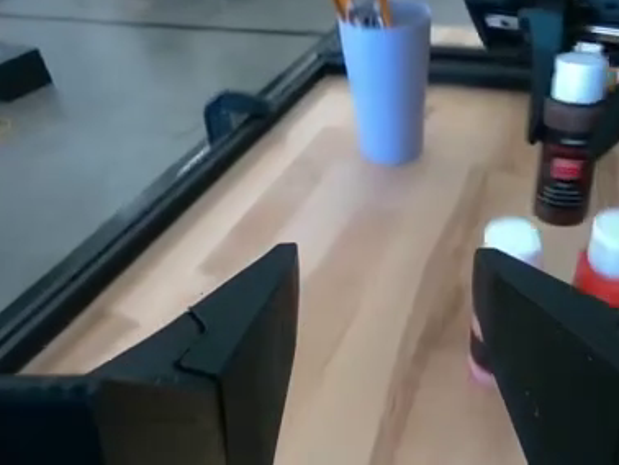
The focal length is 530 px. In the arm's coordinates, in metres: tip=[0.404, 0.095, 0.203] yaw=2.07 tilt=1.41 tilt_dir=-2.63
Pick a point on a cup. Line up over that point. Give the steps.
Cup: at (384, 49)
Going straight down, the gripper lands: below the image
Gap right in the image ≈ 0.021 m
Gap up in the image ≈ 0.323 m
Image right, in the arm's axes = (cos(yaw), sin(yaw)) = (cos(2.07), sin(2.07)) = (-0.479, 0.878)
Image up, in the arm's axes = (-sin(yaw), cos(yaw)) = (-0.878, -0.479)
Move = gap right × image right + gap up × image up = 0.021 × (-0.479, 0.878) + 0.323 × (-0.878, -0.479) = (-0.294, -0.136) m
Target = tip + move = (0.404, 0.095) + (-0.294, -0.136) = (0.110, -0.041) m
Distance to move = √((-0.294)² + (-0.136)²) = 0.324 m
Lined up before the move (within 0.02 m)? 0.324 ≥ 0.02, so no
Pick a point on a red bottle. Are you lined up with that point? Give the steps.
Red bottle: at (613, 274)
Going straight down, the gripper lands: below the image
Gap right in the image ≈ 0.110 m
Gap up in the image ≈ 0.106 m
Image right, in the arm's axes = (cos(yaw), sin(yaw)) = (cos(2.07), sin(2.07)) = (-0.479, 0.878)
Image up, in the arm's axes = (-sin(yaw), cos(yaw)) = (-0.878, -0.479)
Move = gap right × image right + gap up × image up = 0.110 × (-0.479, 0.878) + 0.106 × (-0.878, -0.479) = (-0.146, 0.046) m
Target = tip + move = (0.404, 0.095) + (-0.146, 0.046) = (0.258, 0.141) m
Distance to move = √((-0.146)² + 0.046²) = 0.153 m
Lined up (within 0.02 m)? 0.153 ≥ 0.02, so no
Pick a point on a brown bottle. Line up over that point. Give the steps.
Brown bottle: at (572, 103)
Going straight down, the gripper lands: below the image
Gap right in the image ≈ 0.112 m
Gap up in the image ≈ 0.180 m
Image right, in the arm's axes = (cos(yaw), sin(yaw)) = (cos(2.07), sin(2.07)) = (-0.479, 0.878)
Image up, in the arm's axes = (-sin(yaw), cos(yaw)) = (-0.878, -0.479)
Move = gap right × image right + gap up × image up = 0.112 × (-0.479, 0.878) + 0.180 × (-0.878, -0.479) = (-0.212, 0.012) m
Target = tip + move = (0.404, 0.095) + (-0.212, 0.012) = (0.192, 0.107) m
Distance to move = √((-0.212)² + 0.012²) = 0.212 m
Lined up before the move (within 0.02 m)? 0.212 ≥ 0.02, so no
